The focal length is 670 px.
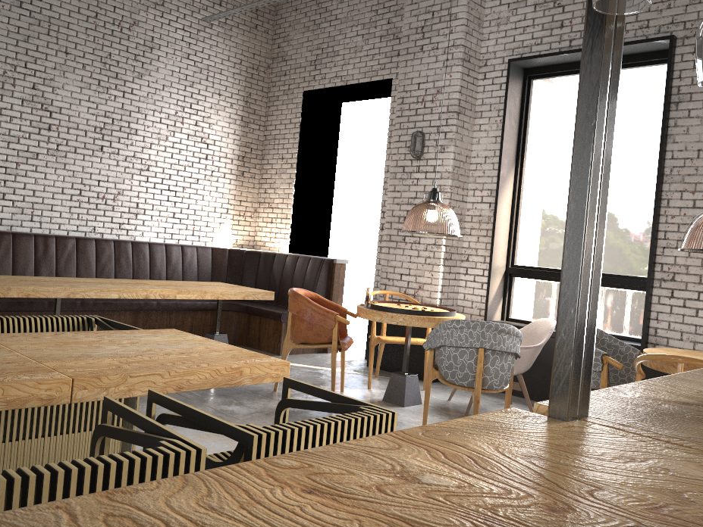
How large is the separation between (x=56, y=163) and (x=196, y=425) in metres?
6.20

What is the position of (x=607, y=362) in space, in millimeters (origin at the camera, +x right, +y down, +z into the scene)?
(1693, 653, 4457)

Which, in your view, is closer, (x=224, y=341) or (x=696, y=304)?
(x=696, y=304)

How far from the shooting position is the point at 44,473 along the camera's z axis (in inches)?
60.9

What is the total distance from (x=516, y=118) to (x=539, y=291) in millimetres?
1791

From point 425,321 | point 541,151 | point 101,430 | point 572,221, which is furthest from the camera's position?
point 541,151

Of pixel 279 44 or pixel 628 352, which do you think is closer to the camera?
pixel 628 352

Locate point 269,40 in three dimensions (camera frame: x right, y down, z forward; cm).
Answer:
(-117, -318, 952)

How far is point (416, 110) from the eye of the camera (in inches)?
284

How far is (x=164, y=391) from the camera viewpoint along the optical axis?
2.62 m

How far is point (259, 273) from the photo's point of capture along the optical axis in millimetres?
8591

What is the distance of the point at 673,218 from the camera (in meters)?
5.67

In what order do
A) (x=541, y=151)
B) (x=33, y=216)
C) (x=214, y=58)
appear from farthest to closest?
(x=214, y=58)
(x=33, y=216)
(x=541, y=151)

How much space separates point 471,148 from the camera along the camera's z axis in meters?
7.09

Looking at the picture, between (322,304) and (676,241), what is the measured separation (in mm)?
3063

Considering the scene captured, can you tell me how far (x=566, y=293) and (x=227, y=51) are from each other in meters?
8.64

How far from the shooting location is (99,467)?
5.36 ft

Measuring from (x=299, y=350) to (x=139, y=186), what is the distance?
284 centimetres

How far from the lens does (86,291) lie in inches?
222

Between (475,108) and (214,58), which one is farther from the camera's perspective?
(214,58)

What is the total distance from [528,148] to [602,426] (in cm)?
618

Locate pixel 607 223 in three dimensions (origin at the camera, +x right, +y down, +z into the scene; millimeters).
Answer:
(2425, -377, 6359)

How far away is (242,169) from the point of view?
30.7 ft
